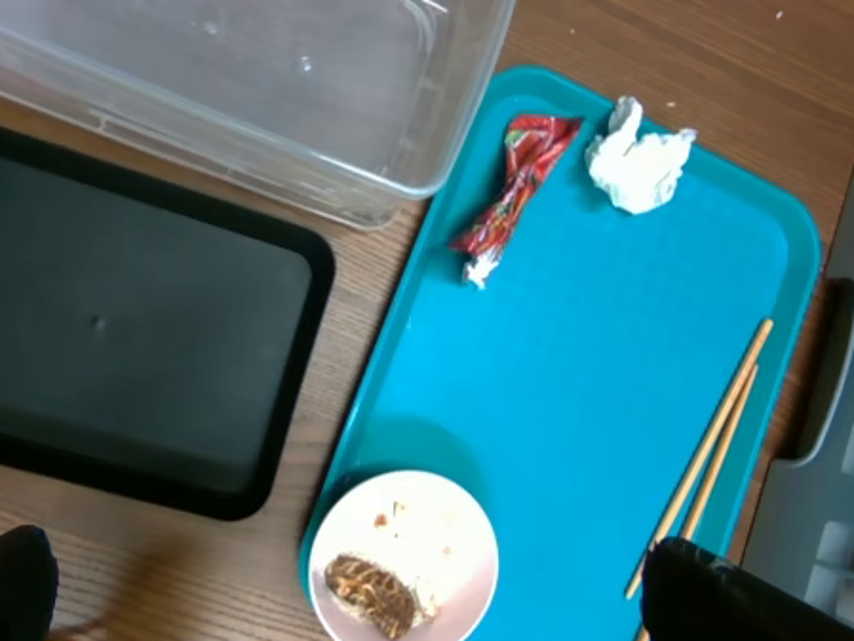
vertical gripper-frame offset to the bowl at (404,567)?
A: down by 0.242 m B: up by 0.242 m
A
